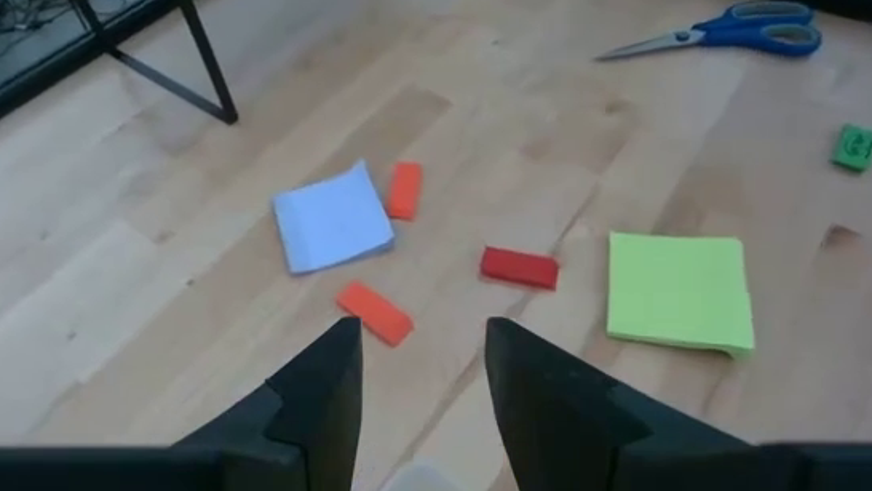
- To tap the red block near 515,266 on the edge farthest from the gripper, which edge should the gripper aim for, right or left as seen by the camera?
= right
- Starting above the red block near 515,266, does the gripper need to move right in the image to reach the orange block near 384,319?
= no
